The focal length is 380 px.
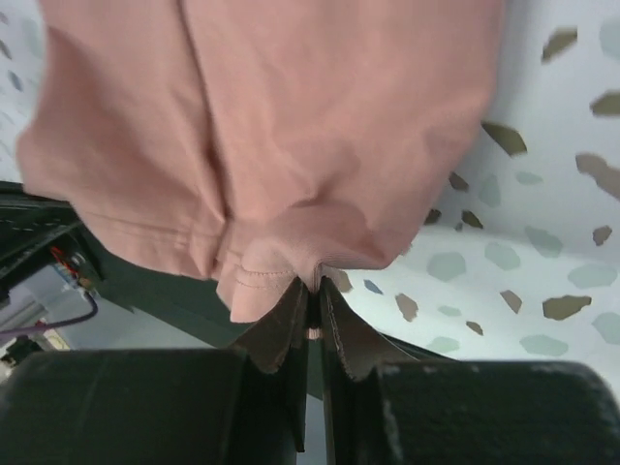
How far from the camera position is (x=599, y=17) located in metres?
0.101

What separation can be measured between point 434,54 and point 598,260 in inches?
3.81

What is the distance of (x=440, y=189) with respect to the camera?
14.4 centimetres

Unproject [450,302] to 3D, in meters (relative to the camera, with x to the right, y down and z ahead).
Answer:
(0.067, 0.032, 0.191)

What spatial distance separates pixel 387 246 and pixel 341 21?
83mm

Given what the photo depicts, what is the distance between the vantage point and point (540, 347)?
179 millimetres

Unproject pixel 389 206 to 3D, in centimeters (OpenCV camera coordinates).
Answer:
(2.7, -1.2, 14.6)

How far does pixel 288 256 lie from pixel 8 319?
0.755 meters

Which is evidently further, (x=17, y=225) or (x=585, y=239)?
(x=17, y=225)

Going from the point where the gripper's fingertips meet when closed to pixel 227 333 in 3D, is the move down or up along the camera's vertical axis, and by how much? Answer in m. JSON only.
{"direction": "down", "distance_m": 0.067}

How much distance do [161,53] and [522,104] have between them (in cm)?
15.7

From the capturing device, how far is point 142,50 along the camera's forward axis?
181mm

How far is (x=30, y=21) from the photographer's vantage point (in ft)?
0.748

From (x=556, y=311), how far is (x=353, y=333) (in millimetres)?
121

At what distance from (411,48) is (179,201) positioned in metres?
0.143

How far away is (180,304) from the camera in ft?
1.174

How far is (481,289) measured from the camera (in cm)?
17.6

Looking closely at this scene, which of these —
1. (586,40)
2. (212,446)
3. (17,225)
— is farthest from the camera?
(17,225)

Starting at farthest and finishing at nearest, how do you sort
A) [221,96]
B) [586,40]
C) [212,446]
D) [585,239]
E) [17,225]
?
[17,225] → [221,96] → [585,239] → [586,40] → [212,446]

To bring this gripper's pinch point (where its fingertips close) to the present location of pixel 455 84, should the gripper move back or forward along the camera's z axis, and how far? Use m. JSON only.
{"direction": "back", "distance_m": 0.025}

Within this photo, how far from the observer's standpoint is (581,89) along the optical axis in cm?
11.2

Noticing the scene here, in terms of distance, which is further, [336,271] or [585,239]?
[336,271]

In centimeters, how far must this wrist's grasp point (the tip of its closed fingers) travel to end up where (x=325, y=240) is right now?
1.8

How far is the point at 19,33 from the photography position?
24.1 cm

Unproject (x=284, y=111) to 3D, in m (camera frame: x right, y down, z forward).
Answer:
(-0.014, -0.054, 0.163)

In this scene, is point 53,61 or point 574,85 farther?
point 53,61

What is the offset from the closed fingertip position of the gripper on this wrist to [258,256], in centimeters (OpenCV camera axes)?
(-2.5, -1.0, 1.7)
